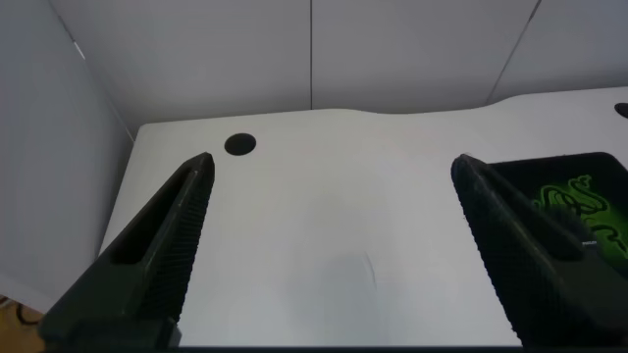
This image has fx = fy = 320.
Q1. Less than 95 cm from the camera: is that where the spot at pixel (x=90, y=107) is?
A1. yes

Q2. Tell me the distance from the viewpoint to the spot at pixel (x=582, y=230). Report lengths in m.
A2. Somewhere near 0.475 m.

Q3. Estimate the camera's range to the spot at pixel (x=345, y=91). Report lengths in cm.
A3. Approximately 67.4 cm.

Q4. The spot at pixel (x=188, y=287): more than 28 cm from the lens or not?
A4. yes

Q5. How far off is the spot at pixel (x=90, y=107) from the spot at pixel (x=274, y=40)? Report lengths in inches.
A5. About 13.3 in.

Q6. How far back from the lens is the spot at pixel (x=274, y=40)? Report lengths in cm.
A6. Looks like 57.3 cm.

